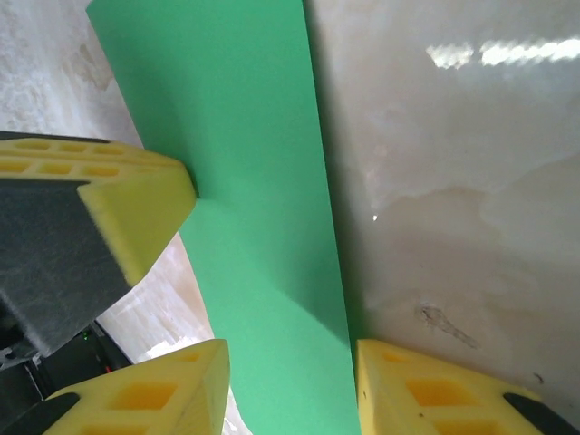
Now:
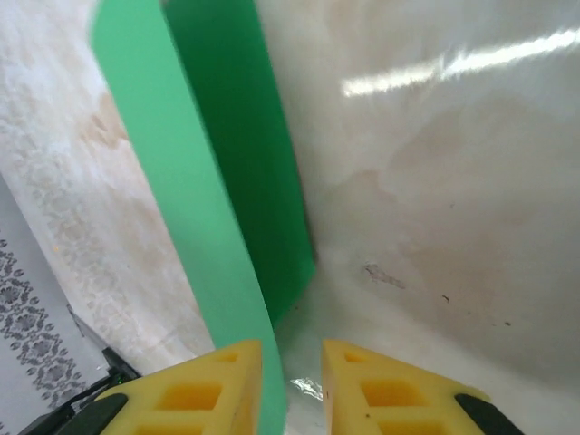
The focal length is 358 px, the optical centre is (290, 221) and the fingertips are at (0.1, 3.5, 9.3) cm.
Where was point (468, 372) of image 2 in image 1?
out of view
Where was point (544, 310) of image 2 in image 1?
out of view
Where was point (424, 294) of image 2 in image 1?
[504, 364]
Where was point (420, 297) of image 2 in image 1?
[495, 365]
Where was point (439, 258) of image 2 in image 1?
[546, 328]
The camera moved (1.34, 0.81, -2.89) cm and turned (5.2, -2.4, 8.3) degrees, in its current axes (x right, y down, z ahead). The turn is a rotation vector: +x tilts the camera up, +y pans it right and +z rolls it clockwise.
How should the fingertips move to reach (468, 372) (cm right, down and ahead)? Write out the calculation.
In image 1: out of view, so can't triangulate
Depth by eye: about 9.4 cm
Right of the camera = (x - centre x) * depth / focal length = (468 - 290) * 9.4 / 358 = 4.7 cm
Down from the camera = (y - centre y) * depth / focal length = (372 - 221) * 9.4 / 358 = 4.0 cm
Offset = (right, down, depth) - fingertips = (4.7, 4.0, 9.4) - (0.1, 3.5, 9.3) = (4.6, 0.5, 0.1) cm
Between the fingers? maybe
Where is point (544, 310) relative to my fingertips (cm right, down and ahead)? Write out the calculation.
In image 1: out of view, so can't triangulate
Depth by eye: about 7.4 cm
Right of the camera = (x - centre x) * depth / focal length = (544 - 290) * 7.4 / 358 = 5.3 cm
Down from the camera = (y - centre y) * depth / focal length = (310 - 221) * 7.4 / 358 = 1.8 cm
Offset = (right, down, depth) - fingertips = (5.3, 1.8, 7.4) - (0.1, 3.5, 9.3) = (5.2, -1.7, -1.9) cm
Between the fingers? no
